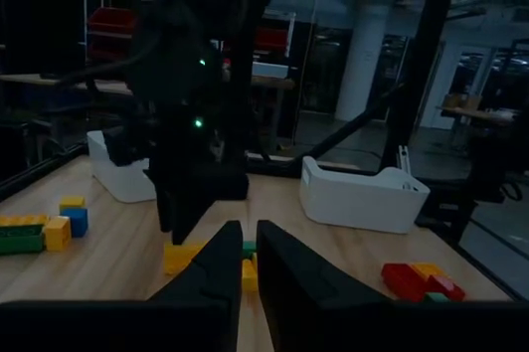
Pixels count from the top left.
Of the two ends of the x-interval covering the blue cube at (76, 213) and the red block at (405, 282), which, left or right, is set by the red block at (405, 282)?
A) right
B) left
A)
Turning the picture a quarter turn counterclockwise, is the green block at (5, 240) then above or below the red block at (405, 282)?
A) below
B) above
A)
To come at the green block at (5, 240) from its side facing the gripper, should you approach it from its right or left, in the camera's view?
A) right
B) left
A)
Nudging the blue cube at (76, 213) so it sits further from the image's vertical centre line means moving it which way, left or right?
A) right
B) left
B)
